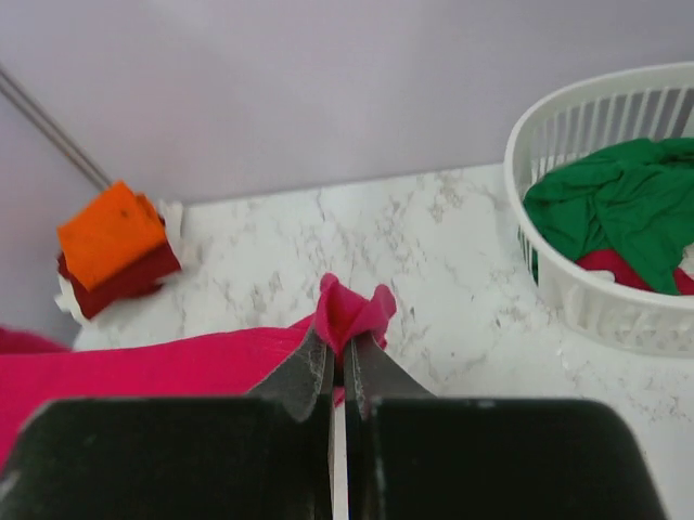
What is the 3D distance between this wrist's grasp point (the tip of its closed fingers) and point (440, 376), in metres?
0.481

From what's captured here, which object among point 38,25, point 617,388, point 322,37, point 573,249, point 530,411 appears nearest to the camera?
point 530,411

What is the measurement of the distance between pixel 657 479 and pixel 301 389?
1.783 ft

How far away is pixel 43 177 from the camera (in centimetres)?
88.4

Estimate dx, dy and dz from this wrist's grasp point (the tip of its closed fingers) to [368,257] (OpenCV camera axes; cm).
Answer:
(4.3, -2.8, 61.1)

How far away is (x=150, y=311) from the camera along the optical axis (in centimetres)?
84.9

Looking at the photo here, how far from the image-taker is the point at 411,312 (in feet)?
2.181

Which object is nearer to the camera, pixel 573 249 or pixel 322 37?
pixel 573 249

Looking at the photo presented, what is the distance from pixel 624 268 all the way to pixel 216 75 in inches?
28.06

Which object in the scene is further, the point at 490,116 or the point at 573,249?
the point at 490,116

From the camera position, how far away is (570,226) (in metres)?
0.604

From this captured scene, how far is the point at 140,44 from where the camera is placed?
0.716 m

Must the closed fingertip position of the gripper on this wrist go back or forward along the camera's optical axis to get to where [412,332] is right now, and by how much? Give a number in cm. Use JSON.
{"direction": "forward", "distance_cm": 49.4}

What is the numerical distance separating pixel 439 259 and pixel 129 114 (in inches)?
26.32

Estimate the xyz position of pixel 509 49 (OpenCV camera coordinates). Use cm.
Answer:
(24.8, -32.0, 63.4)

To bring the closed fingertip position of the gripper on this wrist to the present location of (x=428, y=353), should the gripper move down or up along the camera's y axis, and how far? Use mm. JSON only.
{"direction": "down", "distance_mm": 114}

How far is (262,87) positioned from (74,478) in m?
0.798

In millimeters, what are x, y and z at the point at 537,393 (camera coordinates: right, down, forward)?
(245, 169, 536)

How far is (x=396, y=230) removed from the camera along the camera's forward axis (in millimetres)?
778

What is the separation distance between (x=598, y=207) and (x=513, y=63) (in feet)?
0.839

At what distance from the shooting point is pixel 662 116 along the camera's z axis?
0.647 metres

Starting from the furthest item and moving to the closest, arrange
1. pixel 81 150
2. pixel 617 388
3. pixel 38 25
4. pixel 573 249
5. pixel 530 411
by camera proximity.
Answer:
pixel 81 150
pixel 38 25
pixel 573 249
pixel 617 388
pixel 530 411

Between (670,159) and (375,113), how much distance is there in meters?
0.466

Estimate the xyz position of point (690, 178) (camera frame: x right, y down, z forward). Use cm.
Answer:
(46.6, -11.2, 56.6)

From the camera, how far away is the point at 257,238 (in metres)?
0.881

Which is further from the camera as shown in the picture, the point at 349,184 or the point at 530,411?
the point at 349,184

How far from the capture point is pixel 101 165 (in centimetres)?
96.9
